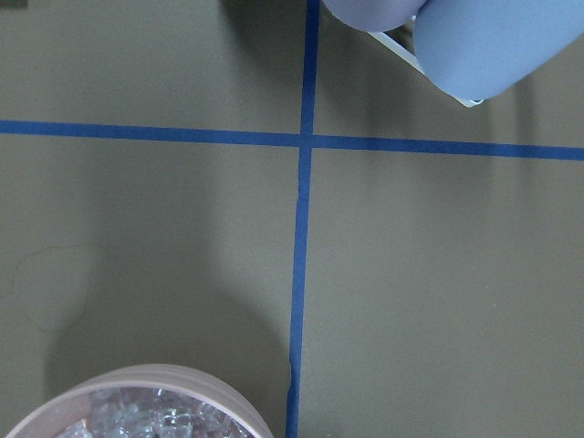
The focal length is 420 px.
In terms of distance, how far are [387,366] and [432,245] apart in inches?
4.27

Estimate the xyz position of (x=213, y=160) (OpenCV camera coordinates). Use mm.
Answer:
(-63, -46, 334)

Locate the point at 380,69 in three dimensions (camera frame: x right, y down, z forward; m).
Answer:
(0.068, -0.116, 0.332)

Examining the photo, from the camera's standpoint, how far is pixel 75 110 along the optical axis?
327mm

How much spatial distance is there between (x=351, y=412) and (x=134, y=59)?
33.7 cm

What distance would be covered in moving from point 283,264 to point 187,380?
114 mm

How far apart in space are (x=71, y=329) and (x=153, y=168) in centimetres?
14.8

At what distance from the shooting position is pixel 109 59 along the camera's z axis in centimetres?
32.4

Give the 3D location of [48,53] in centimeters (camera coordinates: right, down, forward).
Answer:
(-18.7, -12.6, 32.2)

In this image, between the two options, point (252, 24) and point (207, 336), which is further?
point (207, 336)

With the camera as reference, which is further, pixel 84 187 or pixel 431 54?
pixel 84 187

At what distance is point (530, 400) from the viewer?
363 millimetres

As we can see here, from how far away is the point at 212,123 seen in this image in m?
0.331

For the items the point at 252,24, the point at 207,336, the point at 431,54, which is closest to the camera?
the point at 431,54

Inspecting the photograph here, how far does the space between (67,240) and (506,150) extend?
36.0 cm

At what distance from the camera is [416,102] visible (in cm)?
33.5

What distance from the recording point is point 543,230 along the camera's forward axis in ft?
1.144

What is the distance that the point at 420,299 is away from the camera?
351 mm

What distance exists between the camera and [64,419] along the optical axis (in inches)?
11.96

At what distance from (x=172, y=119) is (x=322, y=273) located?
17.2 cm

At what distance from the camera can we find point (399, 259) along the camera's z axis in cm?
34.7

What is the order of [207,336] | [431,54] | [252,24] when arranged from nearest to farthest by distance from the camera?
[431,54] < [252,24] < [207,336]
